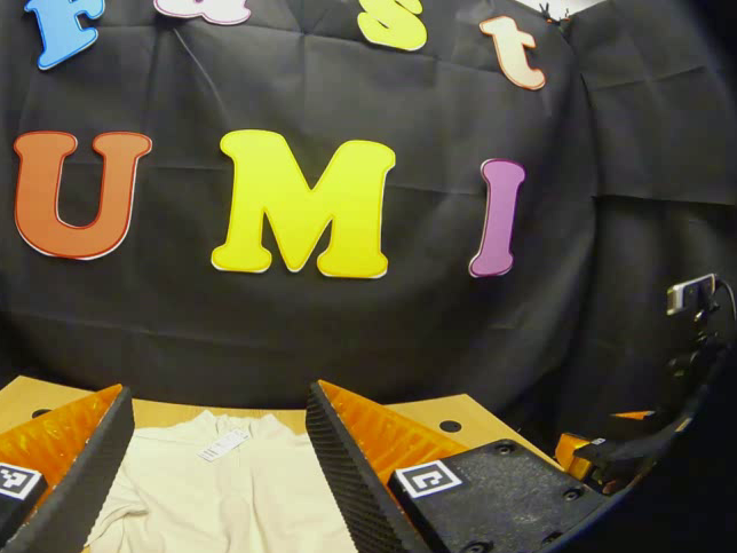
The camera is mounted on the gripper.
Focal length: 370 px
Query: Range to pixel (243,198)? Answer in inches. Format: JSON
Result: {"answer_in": 23.7}
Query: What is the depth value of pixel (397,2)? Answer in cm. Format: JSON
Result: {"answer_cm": 64.0}
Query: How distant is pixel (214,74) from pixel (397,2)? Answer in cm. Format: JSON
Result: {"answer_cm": 49.6}
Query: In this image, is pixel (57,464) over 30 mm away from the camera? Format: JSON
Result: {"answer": true}
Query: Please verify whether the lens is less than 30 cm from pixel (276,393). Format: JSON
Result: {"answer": false}
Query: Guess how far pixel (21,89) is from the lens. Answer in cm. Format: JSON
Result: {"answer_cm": 39.8}
